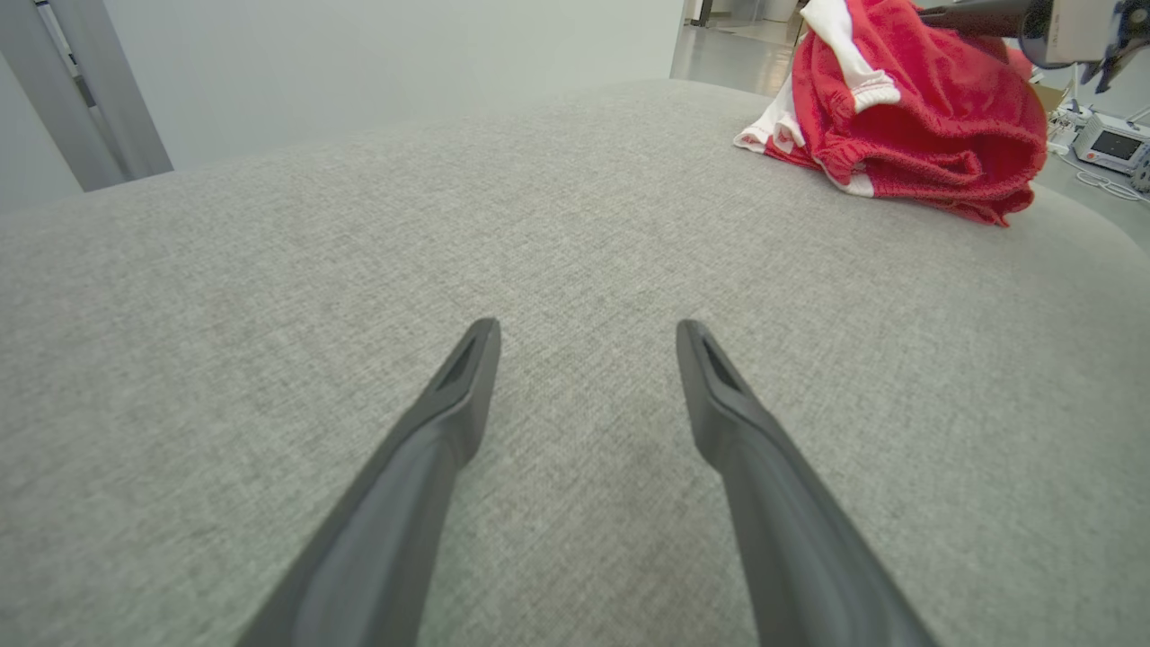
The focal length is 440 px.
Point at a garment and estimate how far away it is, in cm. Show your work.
Position in the image: (915, 108)
Endpoints: (794, 60), (1041, 167)
Apparent span = sqrt((1041 - 794)^2 + (167 - 60)^2) = 269 px
True span: about 14.4 cm
Distance = focal length * true span / apparent span = 440 * 14.4 / 269 = 23.6 cm
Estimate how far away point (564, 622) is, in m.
0.074
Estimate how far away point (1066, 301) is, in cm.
19.1
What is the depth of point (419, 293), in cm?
13.5
